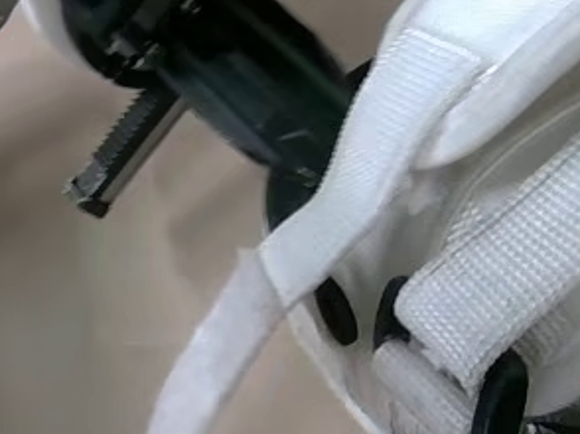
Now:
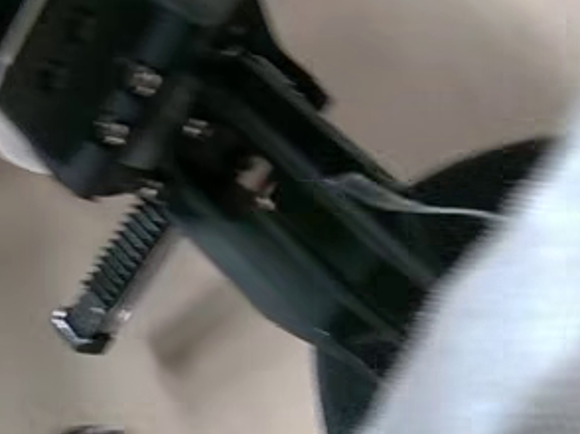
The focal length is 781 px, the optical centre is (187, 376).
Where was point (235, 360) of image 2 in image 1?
[232, 236]
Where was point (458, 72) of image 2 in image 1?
hidden
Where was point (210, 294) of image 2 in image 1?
[214, 194]
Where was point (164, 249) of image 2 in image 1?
[177, 118]
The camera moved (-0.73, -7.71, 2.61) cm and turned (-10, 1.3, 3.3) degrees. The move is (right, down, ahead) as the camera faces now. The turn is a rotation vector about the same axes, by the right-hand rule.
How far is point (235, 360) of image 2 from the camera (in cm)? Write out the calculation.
Same point in image 1: (232, 236)
Lens distortion: small
Without the rotation = (232, 236) rotated by (10, -1.3, -3.3) degrees = (203, 87)
Disparity in y = 87 - 360 = -273 px
Pixels from centre = 87 - 376 = -289 px
Depth = (focal length * move down - pixels from centre * move ahead) / disparity = (781 * (-7.71) - (-289) * 2.61) / (-273) = (-6021.51 - (-754.29)) / (-273) = -5267.22 / (-273) = 19.3 cm
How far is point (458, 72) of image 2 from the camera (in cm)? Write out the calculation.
Same point in image 1: hidden, so can't triangulate
Depth by eye ~ 18.2 cm
